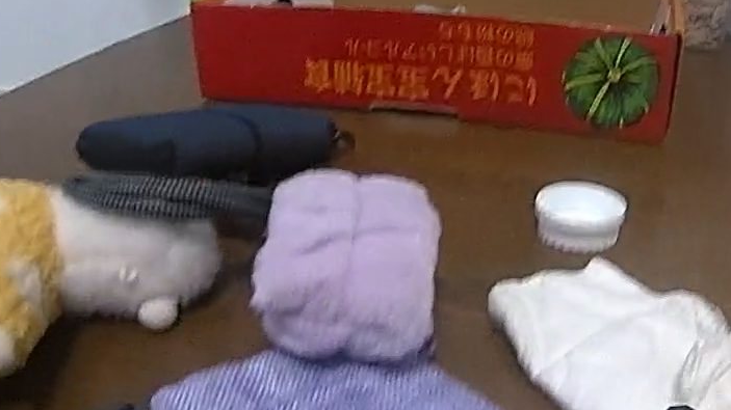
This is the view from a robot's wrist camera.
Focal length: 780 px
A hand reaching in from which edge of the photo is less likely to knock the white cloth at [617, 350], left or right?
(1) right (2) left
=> 2
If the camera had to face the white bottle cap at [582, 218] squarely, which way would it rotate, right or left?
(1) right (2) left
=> 1
